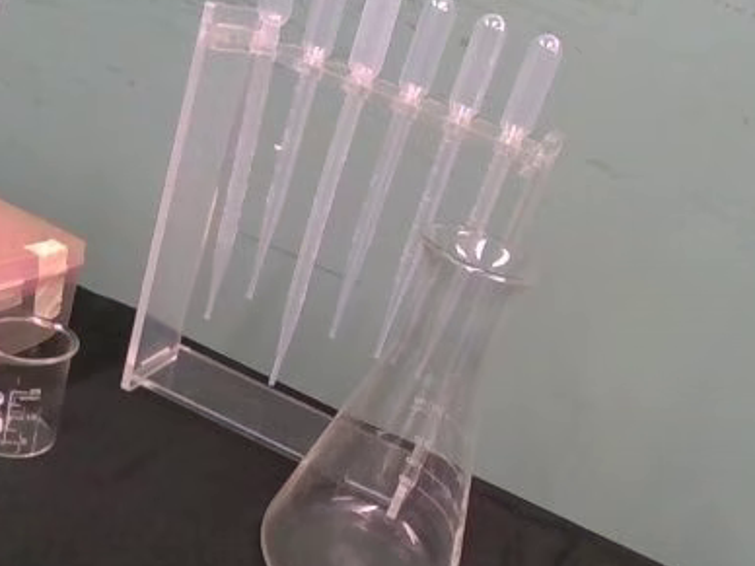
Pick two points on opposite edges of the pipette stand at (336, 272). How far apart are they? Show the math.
Physical span ≈ 18.5 cm
Endpoints: (295, 457), (382, 74)
Span in pixels = √((382 - 295)² + (457 - 74)²) = 393 px
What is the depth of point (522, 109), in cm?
31.4
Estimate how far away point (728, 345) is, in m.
0.605
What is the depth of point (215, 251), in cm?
41.6
